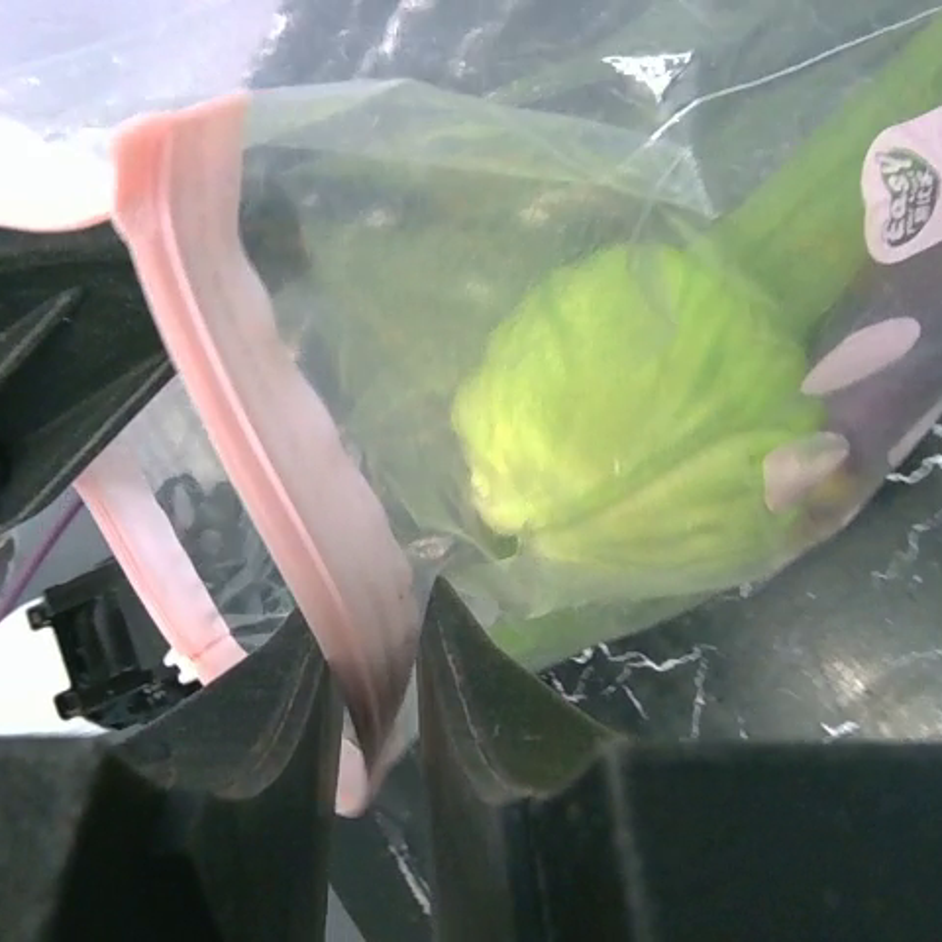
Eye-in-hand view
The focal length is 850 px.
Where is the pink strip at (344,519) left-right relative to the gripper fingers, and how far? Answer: Around 0.2 inches to the left.
